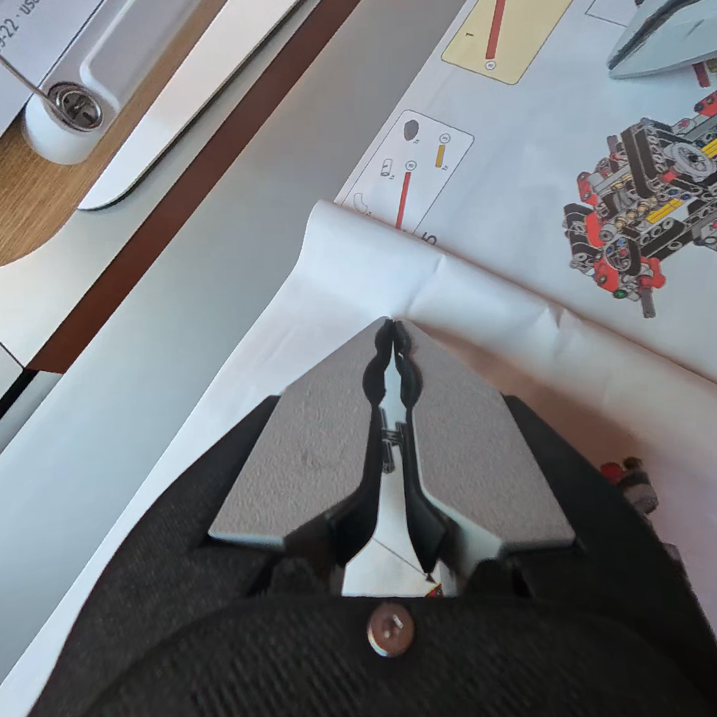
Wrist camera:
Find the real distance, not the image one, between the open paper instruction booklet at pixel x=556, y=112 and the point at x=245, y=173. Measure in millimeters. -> I get 141 mm.
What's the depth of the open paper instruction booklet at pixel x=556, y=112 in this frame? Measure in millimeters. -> I'd estimate 150 mm.
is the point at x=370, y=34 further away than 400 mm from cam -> Nope
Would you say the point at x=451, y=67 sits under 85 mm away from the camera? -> Nope
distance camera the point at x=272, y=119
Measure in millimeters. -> It's 193 mm away.
